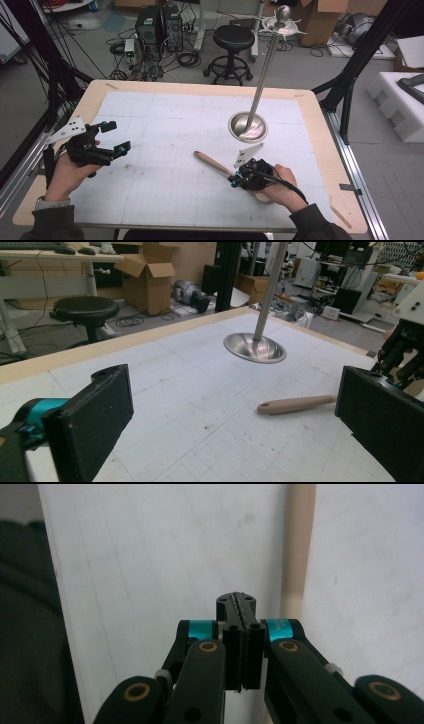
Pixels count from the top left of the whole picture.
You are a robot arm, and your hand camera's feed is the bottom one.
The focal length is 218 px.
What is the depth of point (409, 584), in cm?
15.6
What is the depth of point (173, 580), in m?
0.17
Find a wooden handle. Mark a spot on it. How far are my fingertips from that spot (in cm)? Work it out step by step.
Where the fingertips would meet: at (229, 616), depth ~ 11.2 cm
Wooden handle: at (297, 544), depth ~ 16.9 cm
Ahead = object depth - fingertip depth = 16.9 - 11.2 = 5.7 cm
Right of the fingertips ~ 5.8 cm
Down from the fingertips ~ -5.3 cm
Distance = sqrt(ahead**2 + right**2 + down**2) = sqrt(5.7**2 + 5.8**2 + (-5.3)**2) = 9.7 cm
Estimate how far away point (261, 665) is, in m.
0.08
